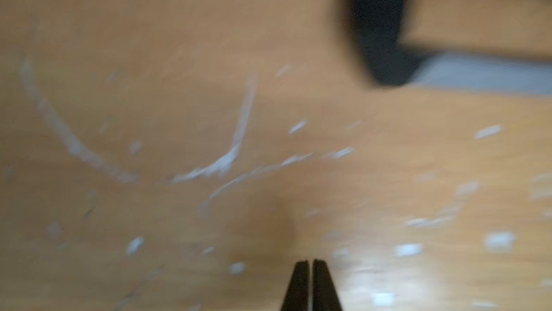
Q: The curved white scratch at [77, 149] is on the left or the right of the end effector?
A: Left
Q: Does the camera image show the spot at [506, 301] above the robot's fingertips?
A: No
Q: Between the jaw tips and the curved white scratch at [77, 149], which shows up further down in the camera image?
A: The jaw tips
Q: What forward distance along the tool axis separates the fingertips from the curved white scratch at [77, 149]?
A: 2.6 centimeters
